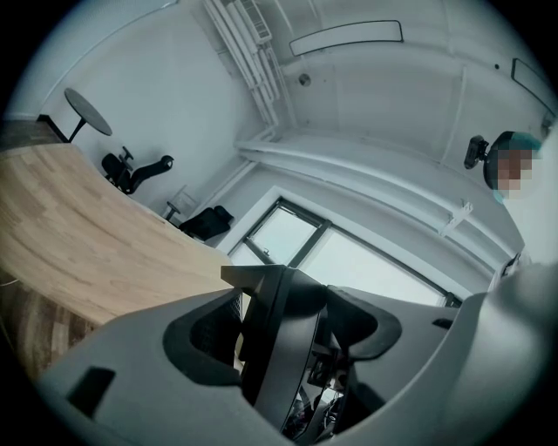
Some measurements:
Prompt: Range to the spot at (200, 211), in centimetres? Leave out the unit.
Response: 200

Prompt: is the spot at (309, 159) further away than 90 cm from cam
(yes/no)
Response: yes

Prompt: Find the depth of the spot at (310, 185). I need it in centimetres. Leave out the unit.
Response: 171

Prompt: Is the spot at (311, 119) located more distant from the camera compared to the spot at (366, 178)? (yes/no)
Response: yes

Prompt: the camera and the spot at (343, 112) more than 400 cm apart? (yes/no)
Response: no

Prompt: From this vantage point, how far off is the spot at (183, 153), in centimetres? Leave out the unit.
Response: 168

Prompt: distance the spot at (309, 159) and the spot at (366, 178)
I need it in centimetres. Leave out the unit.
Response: 70

